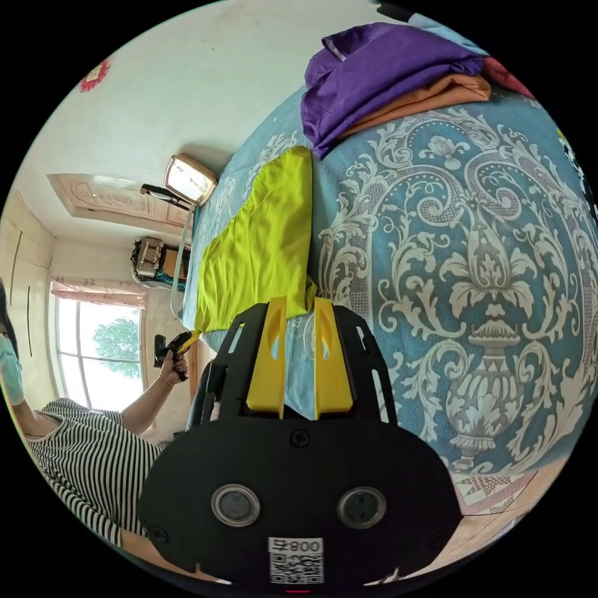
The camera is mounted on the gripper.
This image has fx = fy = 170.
> At what distance from the camera does the spot at pixel (357,207) appear?
22.4 centimeters
> How far into the scene is the spot at pixel (150,347), counting from the camera?
275.4 centimeters
> Along the viewing direction, how far away is the spot at pixel (193,322)?
92.2 centimeters
> Which has the larger distance to the camera, the spot at pixel (248,301) or the spot at pixel (305,395)?
The spot at pixel (248,301)
> Find the distance between the spot at pixel (301,265) and the camera.
26.2 centimeters
> The spot at pixel (357,207) to the spot at pixel (193,322), how far?
103.9 centimeters
